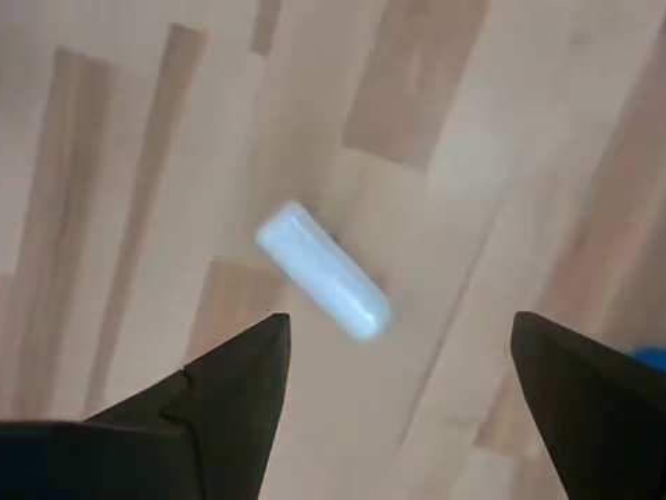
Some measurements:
Q1. Please tell me the depth of the spot at pixel 38,207 as seen from the camera.
A1. The depth is 8.7 inches.

Q2. Please tell me the depth of the white tube near 323,271 as seen from the camera.
A2. The depth is 8.4 inches.

Q3. Please tell me the depth of the spot at pixel 47,100 as seen from the camera.
A3. The depth is 8.3 inches.

Q4. Please tell me the depth of the spot at pixel 545,478 as seen from the camera.
A4. The depth is 11.1 inches.

Q5. Please tell me the depth of the spot at pixel 518,389 as seen from the camera.
A5. The depth is 10.4 inches.

